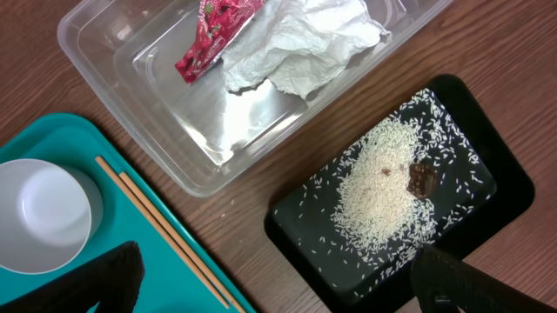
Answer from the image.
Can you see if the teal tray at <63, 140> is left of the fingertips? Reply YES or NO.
YES
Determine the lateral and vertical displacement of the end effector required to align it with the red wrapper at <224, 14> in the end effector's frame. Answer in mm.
left 54 millimeters, up 83 millimeters
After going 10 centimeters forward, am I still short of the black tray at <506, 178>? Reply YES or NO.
YES
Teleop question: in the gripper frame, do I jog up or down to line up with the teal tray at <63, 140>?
down
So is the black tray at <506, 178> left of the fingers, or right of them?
right
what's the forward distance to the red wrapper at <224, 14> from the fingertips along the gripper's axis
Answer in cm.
24.8 centimeters
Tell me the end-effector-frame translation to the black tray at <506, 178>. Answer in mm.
right 281 millimeters, down 97 millimeters, forward 230 millimeters
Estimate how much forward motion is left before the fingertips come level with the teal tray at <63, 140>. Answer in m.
0.229 meters
